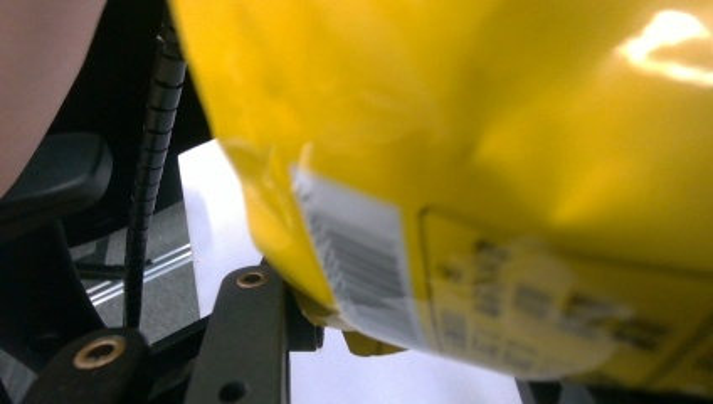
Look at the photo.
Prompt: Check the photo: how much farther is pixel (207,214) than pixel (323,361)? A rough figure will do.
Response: roughly 103 mm

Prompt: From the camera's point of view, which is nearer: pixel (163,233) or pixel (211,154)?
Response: pixel (211,154)

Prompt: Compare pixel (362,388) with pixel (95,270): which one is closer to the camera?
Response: pixel (362,388)

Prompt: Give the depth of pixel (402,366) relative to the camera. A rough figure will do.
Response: roughly 182 mm

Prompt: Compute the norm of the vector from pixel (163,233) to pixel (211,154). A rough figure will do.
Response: roughly 1123 mm

